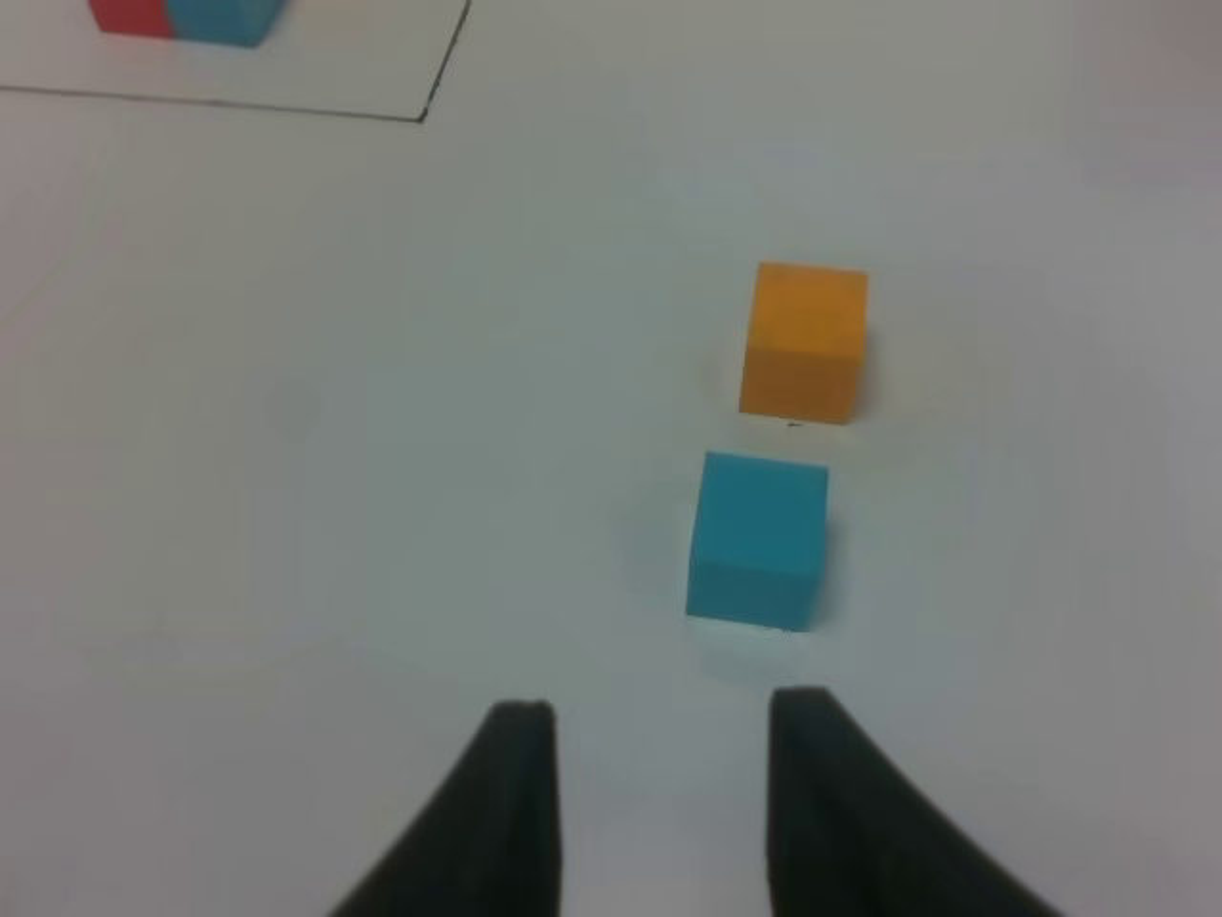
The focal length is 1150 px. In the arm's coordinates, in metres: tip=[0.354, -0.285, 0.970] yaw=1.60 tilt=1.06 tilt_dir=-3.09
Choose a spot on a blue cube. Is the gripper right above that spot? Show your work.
Blue cube: at (758, 537)
Spot straight below the gripper: below the picture
Gap right in the picture ≈ 0.034 m
Gap up in the picture ≈ 0.153 m
Picture right, in the arm's axes = (cos(yaw), sin(yaw)) = (cos(1.60), sin(1.60)) = (-0.029, 1.000)
Picture up, in the arm's axes = (-sin(yaw), cos(yaw)) = (-1.000, -0.029)
Move = gap right × picture right + gap up × picture up = 0.034 × (-0.029, 1.000) + 0.153 × (-1.000, -0.029) = (-0.154, 0.030) m
New position = tip + move = (0.354, -0.285) + (-0.154, 0.030) = (0.200, -0.255) m
Distance to move = √((-0.154)² + 0.030²) = 0.157 m
Lined up (within 0.02 m)? 0.157 ≥ 0.02, so no
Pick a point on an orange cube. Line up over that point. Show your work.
Orange cube: at (806, 339)
Spot straight below the gripper: below the picture
Gap right in the picture ≈ 0.058 m
Gap up in the picture ≈ 0.234 m
Picture right, in the arm's axes = (cos(yaw), sin(yaw)) = (cos(1.60), sin(1.60)) = (-0.029, 1.000)
Picture up, in the arm's axes = (-sin(yaw), cos(yaw)) = (-1.000, -0.029)
Move = gap right × picture right + gap up × picture up = 0.058 × (-0.029, 1.000) + 0.234 × (-1.000, -0.029) = (-0.236, 0.051) m
New position = tip + move = (0.354, -0.285) + (-0.236, 0.051) = (0.118, -0.234) m
Distance to move = √((-0.236)² + 0.051²) = 0.241 m
Already lined up (within 0.02 m)? 0.241 ≥ 0.02, so no
